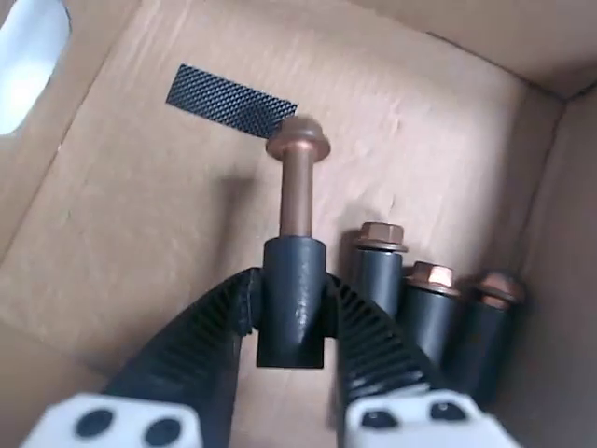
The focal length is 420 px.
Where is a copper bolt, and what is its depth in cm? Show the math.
Pixel: (298, 182)
Opposite edges: (298, 116), (298, 235)
Apparent size = 235 - 116 = 119 px
Real size ≈ 4.0 cm
Depth = focal length * real size / apparent size = 420 * 4.0 / 119 = 14.1 cm
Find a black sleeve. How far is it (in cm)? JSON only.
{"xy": [291, 322], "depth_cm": 12.1}
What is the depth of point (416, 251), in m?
0.167
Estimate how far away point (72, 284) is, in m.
0.156
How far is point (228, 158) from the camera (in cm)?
16.7
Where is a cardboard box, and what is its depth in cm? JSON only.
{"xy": [141, 215], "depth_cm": 16.2}
